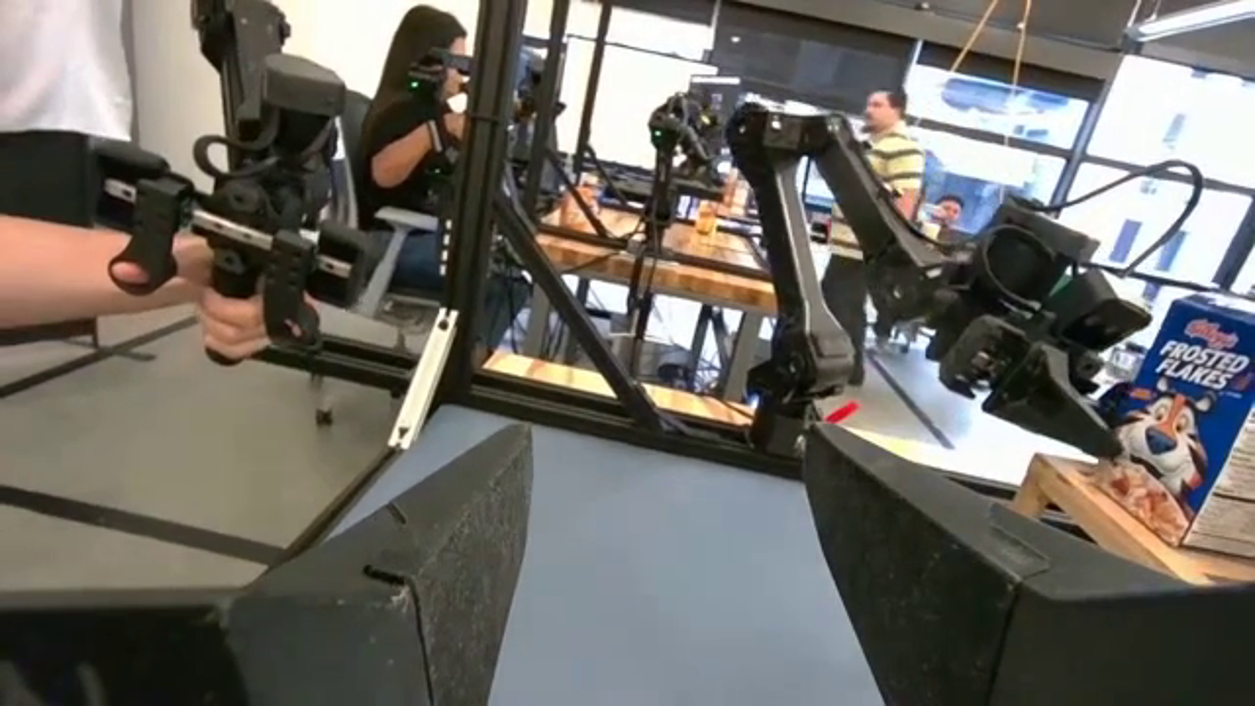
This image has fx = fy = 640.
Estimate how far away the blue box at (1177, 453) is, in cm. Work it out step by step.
Actual span ≈ 13.1 cm
Endpoints: (1177, 301), (1177, 544)
Span in the image = 544 − 301 = 243 px
Depth = focal length × actual span ÷ span in the image = 640 × 13.1 ÷ 243 = 34.5 cm
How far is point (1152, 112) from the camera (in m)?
3.38
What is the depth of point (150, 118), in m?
3.37
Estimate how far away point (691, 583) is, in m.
0.48
